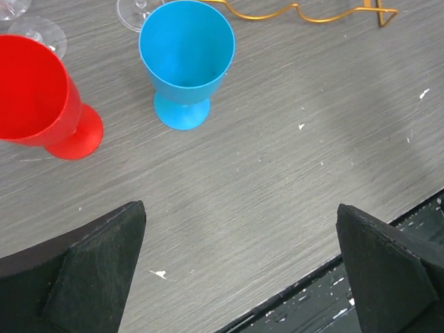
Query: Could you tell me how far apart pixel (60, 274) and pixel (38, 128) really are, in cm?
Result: approximately 32.4 cm
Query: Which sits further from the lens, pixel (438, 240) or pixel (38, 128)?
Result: pixel (438, 240)
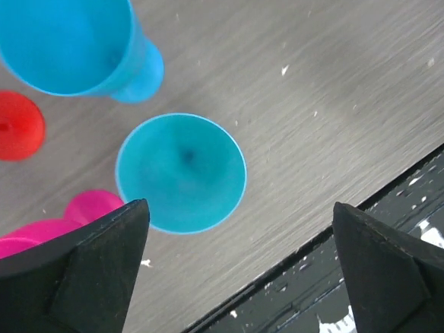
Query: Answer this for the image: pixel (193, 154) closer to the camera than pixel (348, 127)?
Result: yes
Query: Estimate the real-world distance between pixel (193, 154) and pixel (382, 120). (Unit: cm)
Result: approximately 24.0 cm
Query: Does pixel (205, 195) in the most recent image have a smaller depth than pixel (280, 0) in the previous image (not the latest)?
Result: yes
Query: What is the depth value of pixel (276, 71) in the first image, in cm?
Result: approximately 48.1 cm
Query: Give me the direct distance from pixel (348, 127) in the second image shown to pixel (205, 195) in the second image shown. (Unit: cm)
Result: approximately 21.3 cm
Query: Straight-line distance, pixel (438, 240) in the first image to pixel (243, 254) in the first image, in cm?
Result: approximately 31.5 cm
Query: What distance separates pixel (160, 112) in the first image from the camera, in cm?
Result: approximately 44.1 cm
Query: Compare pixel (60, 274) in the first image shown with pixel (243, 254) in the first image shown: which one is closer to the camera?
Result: pixel (60, 274) in the first image shown
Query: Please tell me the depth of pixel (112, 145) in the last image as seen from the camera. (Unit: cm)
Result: approximately 37.6 cm
